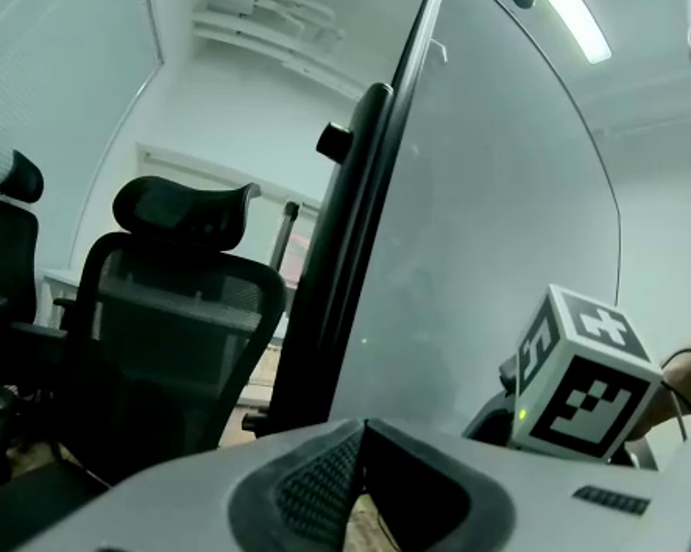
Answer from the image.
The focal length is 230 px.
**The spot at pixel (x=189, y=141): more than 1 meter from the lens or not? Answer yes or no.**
Yes.

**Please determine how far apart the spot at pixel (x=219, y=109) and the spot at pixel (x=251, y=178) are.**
I get 0.70 meters.

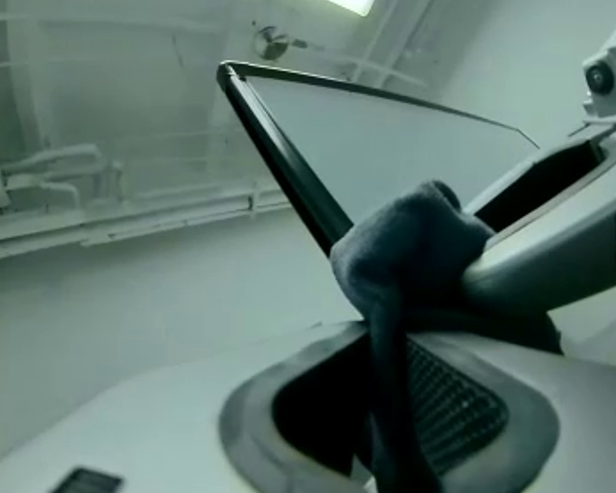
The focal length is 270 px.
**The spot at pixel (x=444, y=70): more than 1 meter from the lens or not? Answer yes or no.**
Yes.

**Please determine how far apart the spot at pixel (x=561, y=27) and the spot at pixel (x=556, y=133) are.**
I get 0.95 meters.

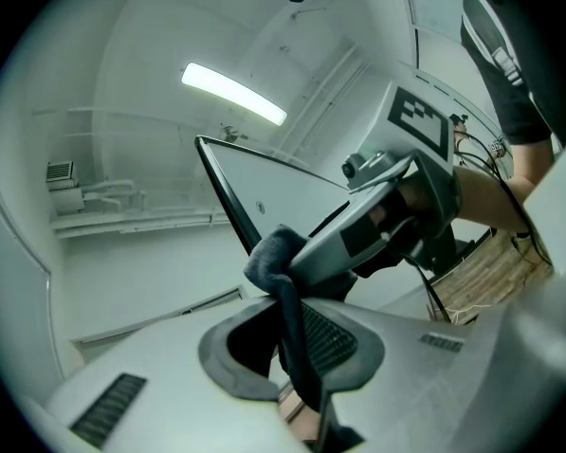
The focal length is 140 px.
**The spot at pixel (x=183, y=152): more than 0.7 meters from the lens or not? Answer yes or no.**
Yes.

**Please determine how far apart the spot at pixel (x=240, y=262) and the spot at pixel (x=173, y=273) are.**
I get 1.00 meters.

